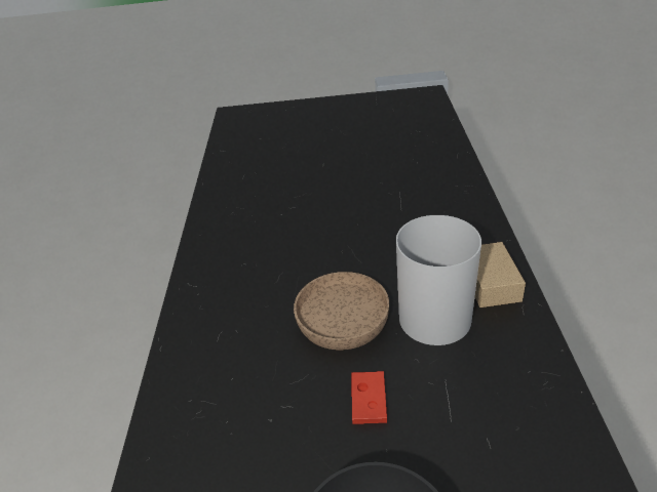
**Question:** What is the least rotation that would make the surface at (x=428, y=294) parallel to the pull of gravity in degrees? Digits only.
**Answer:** 1

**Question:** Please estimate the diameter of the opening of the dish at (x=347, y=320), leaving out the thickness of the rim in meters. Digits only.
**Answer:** 0.118

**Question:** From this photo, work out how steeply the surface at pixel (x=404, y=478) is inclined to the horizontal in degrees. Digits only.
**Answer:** 80

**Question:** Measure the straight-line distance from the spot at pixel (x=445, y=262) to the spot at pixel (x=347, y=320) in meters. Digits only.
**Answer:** 0.146

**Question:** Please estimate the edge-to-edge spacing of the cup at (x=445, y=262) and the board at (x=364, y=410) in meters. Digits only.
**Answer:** 0.068

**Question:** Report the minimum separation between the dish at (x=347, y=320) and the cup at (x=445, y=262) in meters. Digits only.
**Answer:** 0.012

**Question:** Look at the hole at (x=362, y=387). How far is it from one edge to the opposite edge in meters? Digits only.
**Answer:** 0.013

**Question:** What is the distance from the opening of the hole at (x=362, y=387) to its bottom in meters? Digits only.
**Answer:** 0.007

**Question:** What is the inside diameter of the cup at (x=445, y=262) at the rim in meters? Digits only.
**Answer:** 0.093

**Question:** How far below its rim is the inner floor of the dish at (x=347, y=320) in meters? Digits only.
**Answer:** 0.018

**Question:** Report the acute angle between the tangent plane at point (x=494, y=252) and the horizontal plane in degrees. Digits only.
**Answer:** 0

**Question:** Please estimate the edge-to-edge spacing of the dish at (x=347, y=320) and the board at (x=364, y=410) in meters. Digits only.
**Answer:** 0.040

